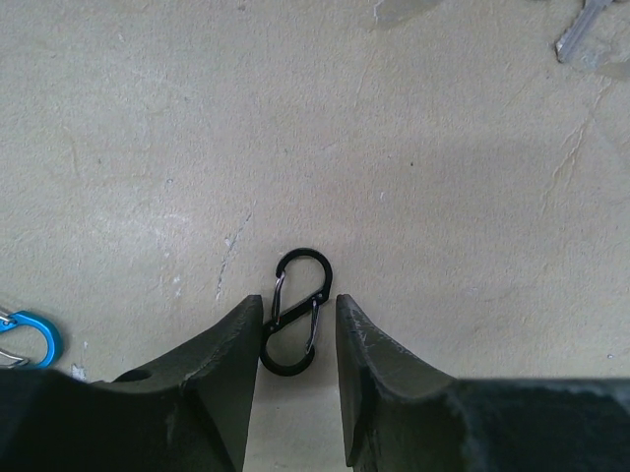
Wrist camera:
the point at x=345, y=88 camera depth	15cm
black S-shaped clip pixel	x=295, y=312
